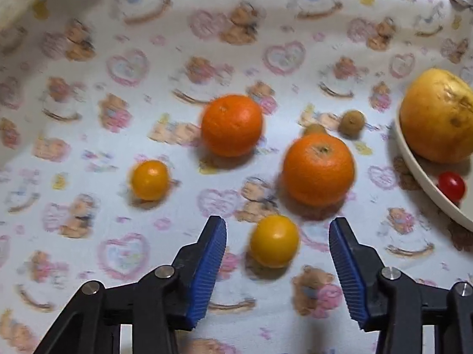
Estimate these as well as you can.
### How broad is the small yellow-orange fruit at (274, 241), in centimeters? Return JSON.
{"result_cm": 2.7}

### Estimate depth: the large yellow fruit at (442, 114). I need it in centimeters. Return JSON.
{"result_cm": 17.2}

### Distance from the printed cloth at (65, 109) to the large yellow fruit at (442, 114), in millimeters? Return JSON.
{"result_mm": 318}

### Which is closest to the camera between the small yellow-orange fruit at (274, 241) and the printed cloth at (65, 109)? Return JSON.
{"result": "small yellow-orange fruit"}

